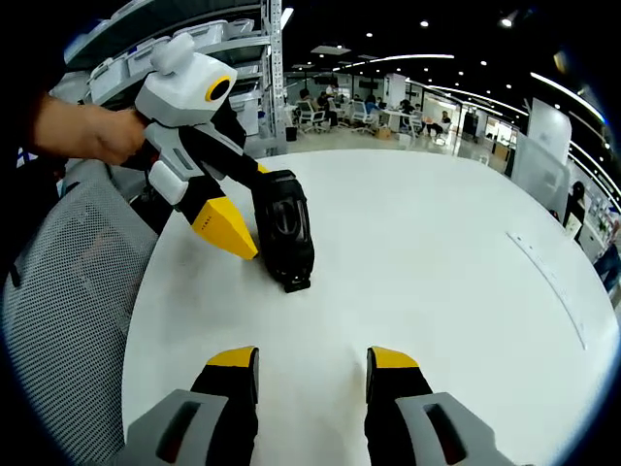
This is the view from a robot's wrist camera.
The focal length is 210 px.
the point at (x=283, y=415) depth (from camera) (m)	0.105
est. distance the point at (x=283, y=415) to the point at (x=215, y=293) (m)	0.130
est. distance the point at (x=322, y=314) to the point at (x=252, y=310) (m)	0.062
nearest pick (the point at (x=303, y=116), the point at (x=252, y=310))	point at (x=252, y=310)
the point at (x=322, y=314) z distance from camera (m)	0.169
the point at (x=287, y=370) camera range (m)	0.131
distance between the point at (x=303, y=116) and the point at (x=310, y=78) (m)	1.340
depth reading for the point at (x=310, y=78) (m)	4.110
